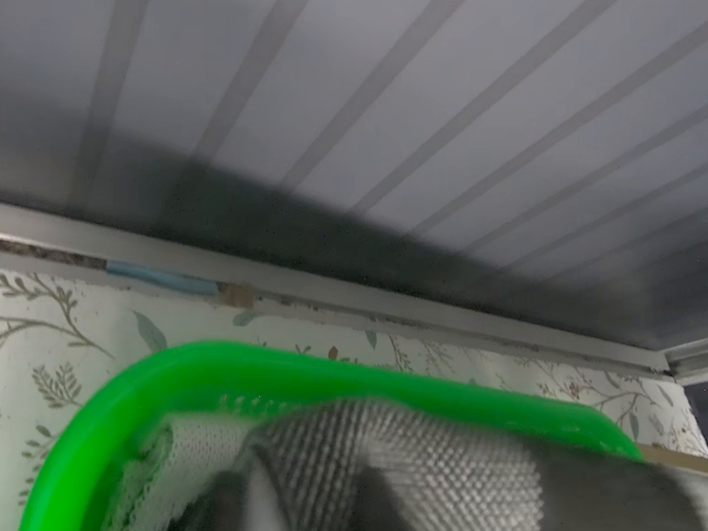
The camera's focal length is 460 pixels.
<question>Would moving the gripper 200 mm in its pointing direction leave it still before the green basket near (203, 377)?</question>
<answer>No</answer>
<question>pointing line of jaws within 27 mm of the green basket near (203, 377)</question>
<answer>No</answer>
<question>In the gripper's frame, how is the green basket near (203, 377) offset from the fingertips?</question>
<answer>37 mm to the left / 52 mm down / 85 mm forward</answer>
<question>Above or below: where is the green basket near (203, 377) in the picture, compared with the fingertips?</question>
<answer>Above</answer>
